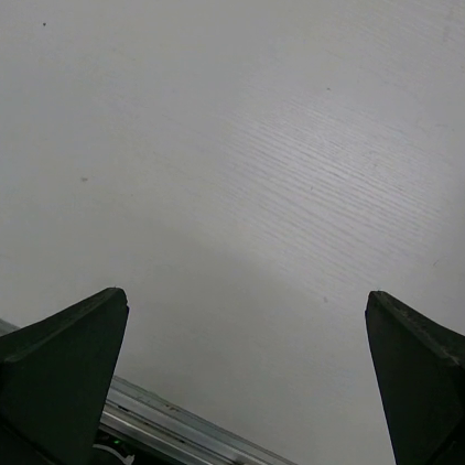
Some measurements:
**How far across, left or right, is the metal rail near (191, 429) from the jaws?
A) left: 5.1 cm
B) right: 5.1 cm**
A)

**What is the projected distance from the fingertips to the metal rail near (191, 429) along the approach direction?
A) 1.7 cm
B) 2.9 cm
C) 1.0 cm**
B)

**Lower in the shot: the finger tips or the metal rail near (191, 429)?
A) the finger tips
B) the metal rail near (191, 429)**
B)

